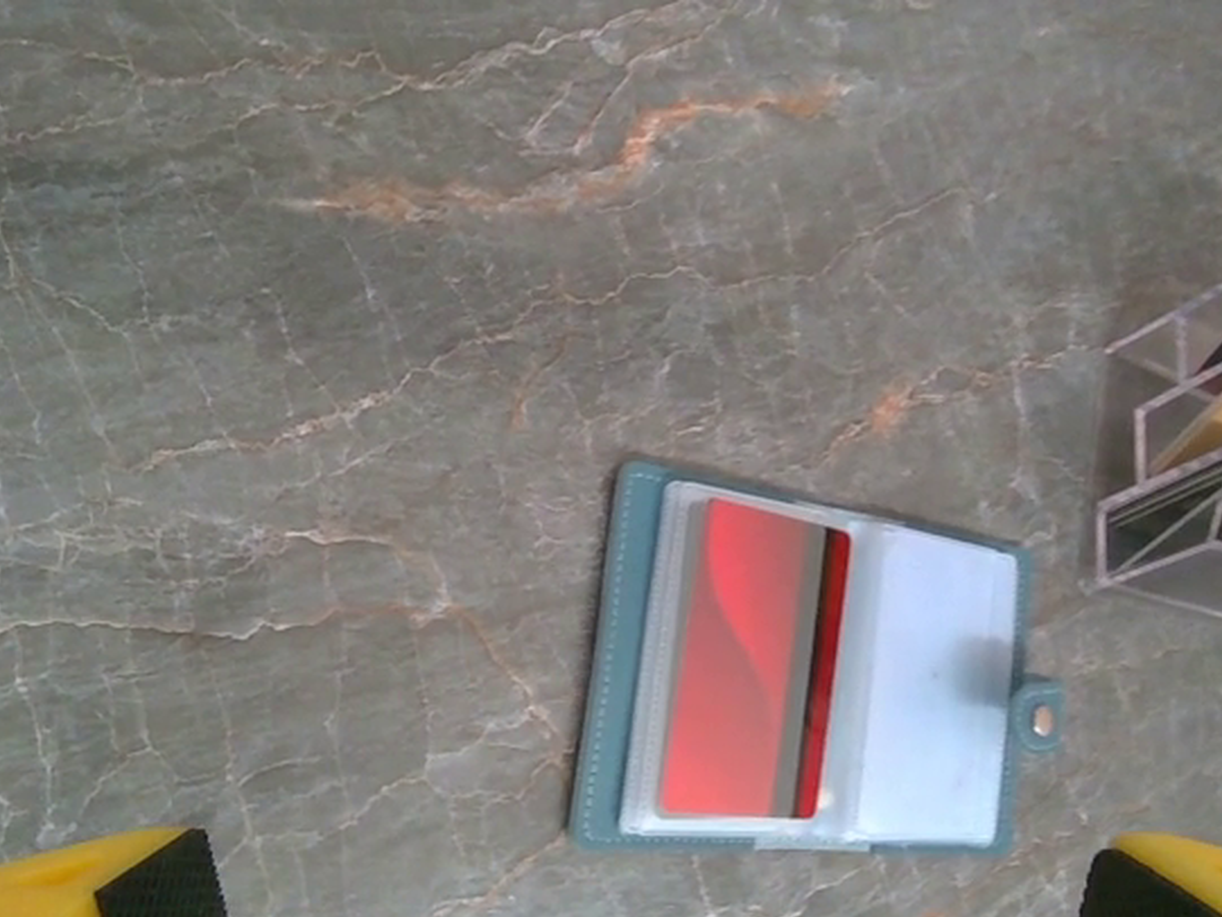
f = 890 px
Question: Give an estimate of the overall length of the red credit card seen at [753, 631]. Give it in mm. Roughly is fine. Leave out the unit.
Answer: 86

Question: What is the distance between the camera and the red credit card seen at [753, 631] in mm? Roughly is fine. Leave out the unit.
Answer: 252

